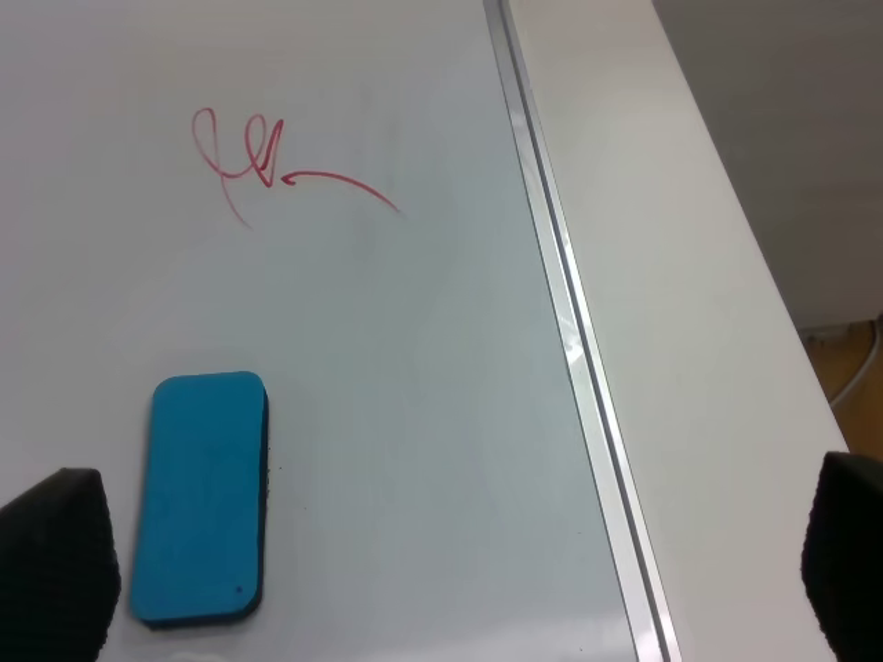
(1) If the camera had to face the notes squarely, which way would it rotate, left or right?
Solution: Left
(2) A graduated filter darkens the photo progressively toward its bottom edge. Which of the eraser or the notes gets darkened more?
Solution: The eraser
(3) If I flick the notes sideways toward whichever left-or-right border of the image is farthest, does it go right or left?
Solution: Right
